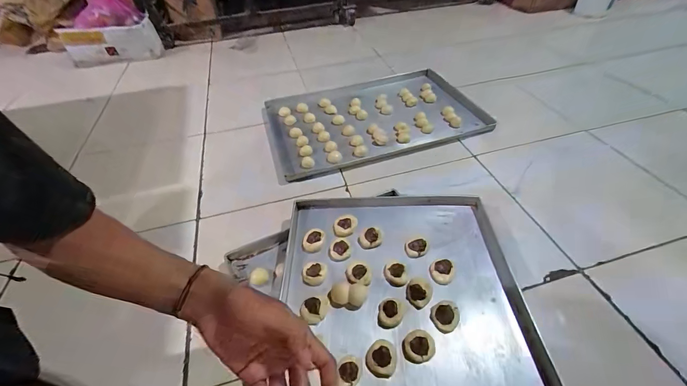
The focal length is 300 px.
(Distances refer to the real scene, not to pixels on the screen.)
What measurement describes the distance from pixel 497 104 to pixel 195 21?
1.558m

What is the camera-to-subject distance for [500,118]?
1.315 m

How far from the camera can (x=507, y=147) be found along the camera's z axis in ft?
3.023

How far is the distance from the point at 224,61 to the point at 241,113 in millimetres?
274

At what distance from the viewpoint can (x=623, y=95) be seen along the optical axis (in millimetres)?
1230

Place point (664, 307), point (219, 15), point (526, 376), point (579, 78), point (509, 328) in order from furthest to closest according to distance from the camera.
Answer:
point (219, 15), point (579, 78), point (664, 307), point (509, 328), point (526, 376)

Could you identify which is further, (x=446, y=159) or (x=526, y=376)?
(x=446, y=159)

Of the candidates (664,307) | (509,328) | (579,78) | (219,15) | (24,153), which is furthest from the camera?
(219,15)

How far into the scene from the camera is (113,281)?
1.069 ft

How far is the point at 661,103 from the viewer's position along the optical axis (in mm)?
1216

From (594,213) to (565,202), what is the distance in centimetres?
7.8

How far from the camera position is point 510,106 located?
4.238 ft

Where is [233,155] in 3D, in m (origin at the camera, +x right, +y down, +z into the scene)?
(-0.379, -0.127, 1.023)

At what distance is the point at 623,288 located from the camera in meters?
0.717

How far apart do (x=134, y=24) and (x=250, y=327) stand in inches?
68.59

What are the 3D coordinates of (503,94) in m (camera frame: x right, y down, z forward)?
(0.687, -0.425, 1.281)

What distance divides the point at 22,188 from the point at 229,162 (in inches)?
29.13

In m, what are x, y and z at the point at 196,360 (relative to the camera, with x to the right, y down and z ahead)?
(-0.265, 0.304, 0.539)

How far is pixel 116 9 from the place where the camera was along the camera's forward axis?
144.6 centimetres

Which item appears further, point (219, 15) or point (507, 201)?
point (219, 15)

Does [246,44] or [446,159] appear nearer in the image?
[446,159]

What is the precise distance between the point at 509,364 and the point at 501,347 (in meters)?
0.026

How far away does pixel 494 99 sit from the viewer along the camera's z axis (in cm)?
130.4
